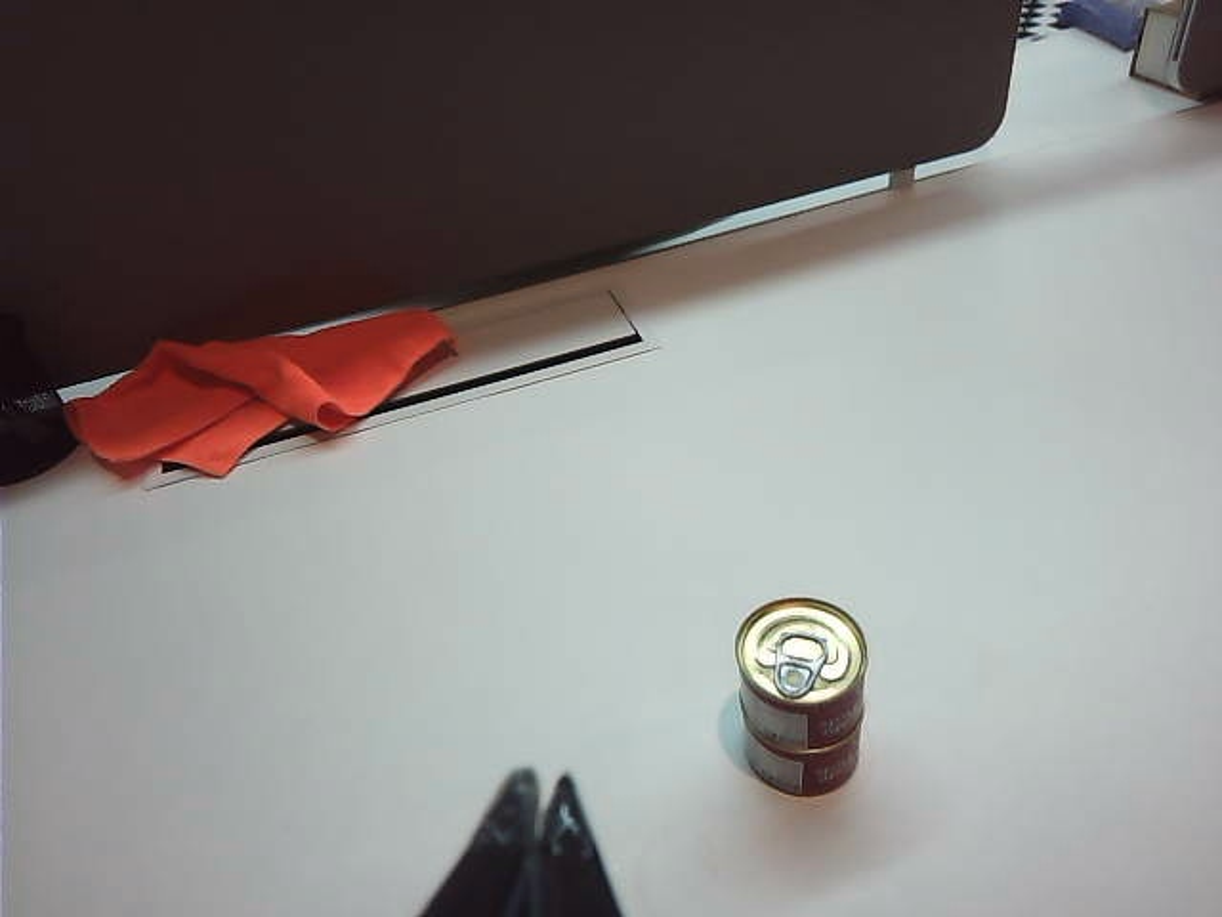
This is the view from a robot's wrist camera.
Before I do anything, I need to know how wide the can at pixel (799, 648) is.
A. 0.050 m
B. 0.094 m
A
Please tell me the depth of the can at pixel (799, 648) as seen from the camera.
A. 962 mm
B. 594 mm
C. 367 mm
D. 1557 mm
C
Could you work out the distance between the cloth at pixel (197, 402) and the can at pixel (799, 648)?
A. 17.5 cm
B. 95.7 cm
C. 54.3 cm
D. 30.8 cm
C
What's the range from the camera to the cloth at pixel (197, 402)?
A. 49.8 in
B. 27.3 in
B
